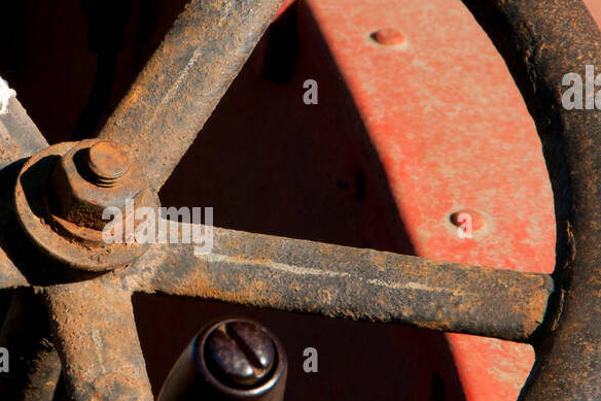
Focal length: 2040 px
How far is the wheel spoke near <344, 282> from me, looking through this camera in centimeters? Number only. 77.2
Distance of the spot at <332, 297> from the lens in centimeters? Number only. 77.2
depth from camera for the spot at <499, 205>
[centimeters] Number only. 92.0
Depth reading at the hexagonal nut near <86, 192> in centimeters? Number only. 73.8
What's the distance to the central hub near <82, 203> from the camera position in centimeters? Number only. 73.9
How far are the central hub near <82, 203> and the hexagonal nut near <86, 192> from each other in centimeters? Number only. 0.4
